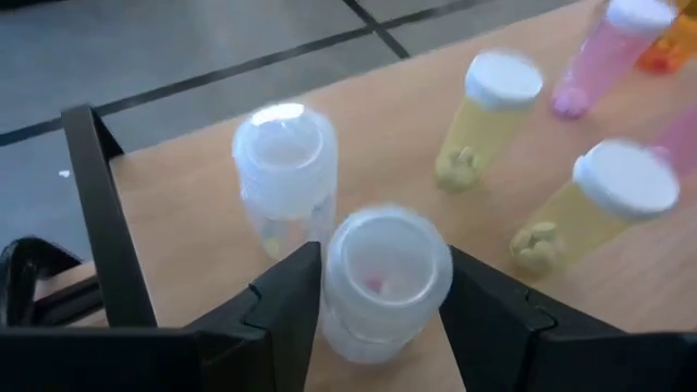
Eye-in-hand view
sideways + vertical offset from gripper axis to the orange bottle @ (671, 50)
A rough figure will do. Right 8 inches; up 3 inches.
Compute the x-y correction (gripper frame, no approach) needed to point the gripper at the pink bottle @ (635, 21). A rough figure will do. Right 5 inches; up 3 inches.
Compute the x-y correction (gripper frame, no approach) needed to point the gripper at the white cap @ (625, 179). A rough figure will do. Right 3 inches; up 1 inch.
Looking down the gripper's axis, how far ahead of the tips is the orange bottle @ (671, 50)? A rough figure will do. 6 inches.
